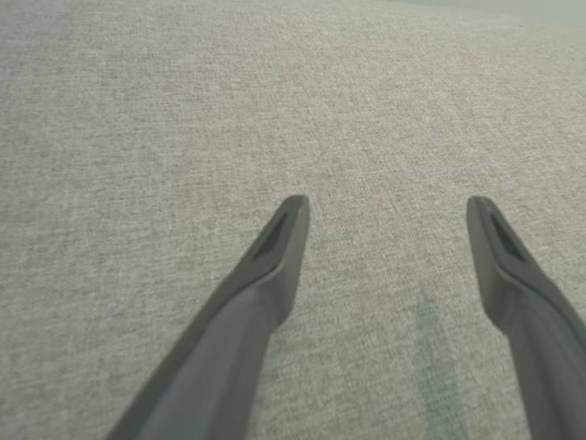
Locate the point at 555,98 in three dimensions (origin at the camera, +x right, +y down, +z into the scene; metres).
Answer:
(0.160, -0.074, 0.210)

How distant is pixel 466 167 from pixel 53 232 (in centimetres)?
15.2

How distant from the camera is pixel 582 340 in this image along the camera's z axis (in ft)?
0.196

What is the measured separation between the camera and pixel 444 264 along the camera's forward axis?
0.132 metres

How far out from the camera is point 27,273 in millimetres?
124

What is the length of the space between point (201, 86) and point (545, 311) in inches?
6.50

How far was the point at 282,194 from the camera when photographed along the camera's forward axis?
14.7 centimetres

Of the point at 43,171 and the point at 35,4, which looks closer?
the point at 43,171

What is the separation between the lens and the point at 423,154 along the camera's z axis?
166mm

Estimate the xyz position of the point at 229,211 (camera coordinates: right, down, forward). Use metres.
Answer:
(-0.020, -0.003, 0.141)

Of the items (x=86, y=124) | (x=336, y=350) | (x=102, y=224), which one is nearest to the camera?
(x=336, y=350)

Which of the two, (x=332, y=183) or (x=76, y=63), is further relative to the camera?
(x=76, y=63)

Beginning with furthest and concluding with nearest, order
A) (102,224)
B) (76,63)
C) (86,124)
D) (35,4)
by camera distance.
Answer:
(35,4) > (76,63) > (86,124) > (102,224)

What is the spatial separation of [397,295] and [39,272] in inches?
4.06

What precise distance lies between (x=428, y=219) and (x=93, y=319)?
0.109 m

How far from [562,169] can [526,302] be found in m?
0.137

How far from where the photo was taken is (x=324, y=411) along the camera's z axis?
0.345 feet

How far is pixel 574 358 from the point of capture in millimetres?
58

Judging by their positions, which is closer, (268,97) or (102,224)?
(102,224)

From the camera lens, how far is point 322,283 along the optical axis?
0.413ft

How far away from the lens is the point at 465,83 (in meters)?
0.209

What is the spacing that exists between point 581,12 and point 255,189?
0.964m

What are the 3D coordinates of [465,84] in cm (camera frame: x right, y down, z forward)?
(9.8, -7.8, 20.8)
